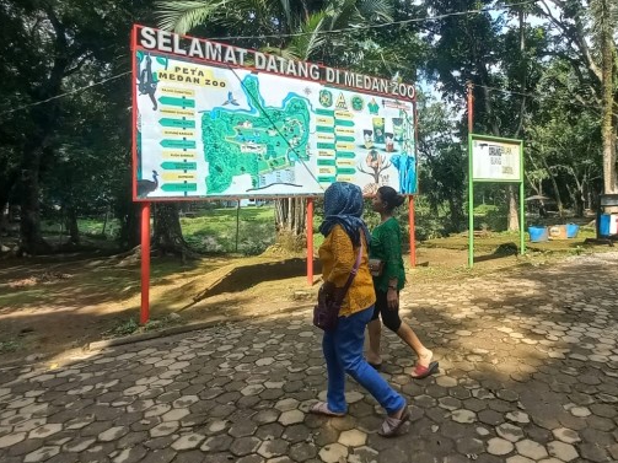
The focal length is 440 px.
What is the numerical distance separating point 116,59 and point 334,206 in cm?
1458

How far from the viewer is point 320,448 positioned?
110 inches

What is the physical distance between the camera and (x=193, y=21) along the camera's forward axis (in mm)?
8898

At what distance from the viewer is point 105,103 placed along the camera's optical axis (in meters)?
16.5

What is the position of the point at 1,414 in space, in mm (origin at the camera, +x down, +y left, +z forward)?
(1293, 2179, 3775)

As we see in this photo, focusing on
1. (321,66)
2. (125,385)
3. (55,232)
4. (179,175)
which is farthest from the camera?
(55,232)

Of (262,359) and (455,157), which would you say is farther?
(455,157)

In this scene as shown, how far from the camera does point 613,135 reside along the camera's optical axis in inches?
564

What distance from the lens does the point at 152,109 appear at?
5.56 m

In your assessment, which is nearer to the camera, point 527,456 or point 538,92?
point 527,456

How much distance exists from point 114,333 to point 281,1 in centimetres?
756

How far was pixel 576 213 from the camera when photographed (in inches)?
961

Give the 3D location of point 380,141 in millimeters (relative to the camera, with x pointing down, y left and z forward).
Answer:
(-1721, -1384, 8064)

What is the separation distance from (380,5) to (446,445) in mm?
9905

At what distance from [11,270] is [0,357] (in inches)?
366

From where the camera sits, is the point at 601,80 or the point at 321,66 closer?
the point at 321,66

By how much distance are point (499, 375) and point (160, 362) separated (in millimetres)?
3083

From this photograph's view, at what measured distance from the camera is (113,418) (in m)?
3.48

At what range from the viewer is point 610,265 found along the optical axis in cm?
762

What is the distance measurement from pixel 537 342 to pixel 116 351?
4295 mm

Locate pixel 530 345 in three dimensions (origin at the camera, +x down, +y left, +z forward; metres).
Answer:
(1.08, -2.11, 4.01)

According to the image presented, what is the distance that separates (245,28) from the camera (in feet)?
38.2

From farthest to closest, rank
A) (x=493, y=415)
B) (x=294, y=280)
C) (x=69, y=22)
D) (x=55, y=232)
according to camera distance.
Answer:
(x=55, y=232)
(x=69, y=22)
(x=294, y=280)
(x=493, y=415)
